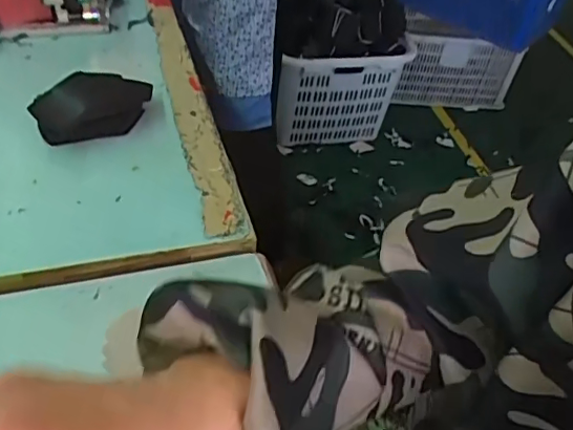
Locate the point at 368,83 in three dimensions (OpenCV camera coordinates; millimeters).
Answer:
(296, -473, 2102)

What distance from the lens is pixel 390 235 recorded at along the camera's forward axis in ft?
1.029

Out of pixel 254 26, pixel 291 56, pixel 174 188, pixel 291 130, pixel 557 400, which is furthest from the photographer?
pixel 291 130

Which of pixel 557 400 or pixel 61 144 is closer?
pixel 557 400

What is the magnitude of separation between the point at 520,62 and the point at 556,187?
264.7 centimetres

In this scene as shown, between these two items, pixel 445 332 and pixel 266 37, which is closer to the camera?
pixel 445 332

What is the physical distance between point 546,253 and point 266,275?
464 millimetres

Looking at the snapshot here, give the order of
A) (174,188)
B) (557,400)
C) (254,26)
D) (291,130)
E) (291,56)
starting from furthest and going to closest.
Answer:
(291,130)
(291,56)
(254,26)
(174,188)
(557,400)

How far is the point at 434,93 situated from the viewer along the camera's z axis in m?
2.598

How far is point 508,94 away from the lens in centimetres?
275.1

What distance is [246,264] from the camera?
0.699 m

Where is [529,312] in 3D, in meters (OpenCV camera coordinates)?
(0.113, 0.045, 0.272)

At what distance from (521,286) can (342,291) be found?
3.35 inches

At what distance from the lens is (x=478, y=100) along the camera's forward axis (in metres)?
2.648

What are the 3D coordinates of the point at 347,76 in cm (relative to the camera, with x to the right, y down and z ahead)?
(21.1, -47.8, 201.3)

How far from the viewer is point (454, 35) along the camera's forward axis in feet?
8.083

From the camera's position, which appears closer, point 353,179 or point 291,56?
point 291,56

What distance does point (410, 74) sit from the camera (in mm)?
2461

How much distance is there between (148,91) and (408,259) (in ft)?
2.168

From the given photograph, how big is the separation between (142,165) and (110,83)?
0.500 feet

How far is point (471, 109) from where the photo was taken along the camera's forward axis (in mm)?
2673

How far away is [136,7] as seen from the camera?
3.751 ft

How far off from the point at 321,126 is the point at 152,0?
1.044 metres
